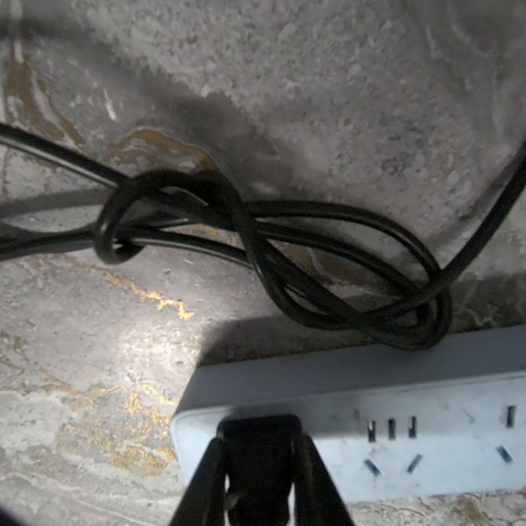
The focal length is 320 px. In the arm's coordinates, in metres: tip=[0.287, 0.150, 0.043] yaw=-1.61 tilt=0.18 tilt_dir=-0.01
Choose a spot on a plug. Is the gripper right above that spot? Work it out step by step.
Plug: at (259, 458)
Where the gripper would land: (265, 456)
Gap right in the image ≈ -0.002 m
Gap up in the image ≈ 0.007 m
Image right, in the arm's axes = (cos(yaw), sin(yaw)) = (cos(-1.61), sin(-1.61)) = (-0.039, -0.999)
Image up, in the arm's axes = (-sin(yaw), cos(yaw)) = (0.999, -0.039)
Move = gap right × image right + gap up × image up = -0.002 × (-0.039, -0.999) + 0.007 × (0.999, -0.039) = (0.007, 0.002) m
Goal = tip + move = (0.287, 0.150) + (0.007, 0.002) = (0.294, 0.152) m
Length of the move = √(0.007² + 0.002²) = 0.007 m
Lined up (within 0.02 m)? 0.007 < 0.02, so yes
